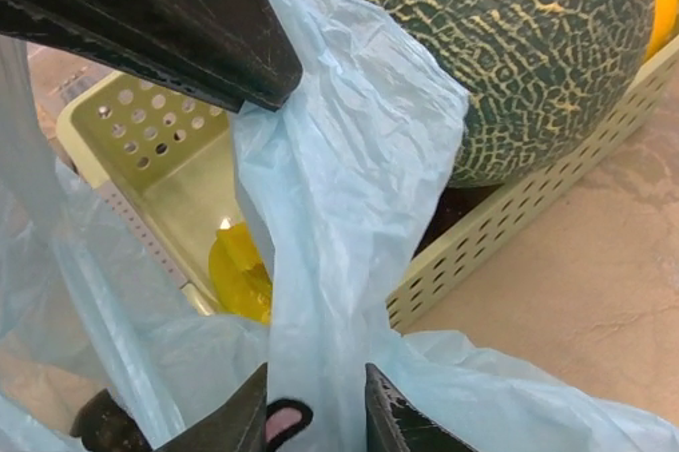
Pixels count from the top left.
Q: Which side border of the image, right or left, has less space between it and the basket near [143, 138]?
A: left
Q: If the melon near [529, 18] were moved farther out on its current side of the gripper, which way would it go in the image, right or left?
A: right
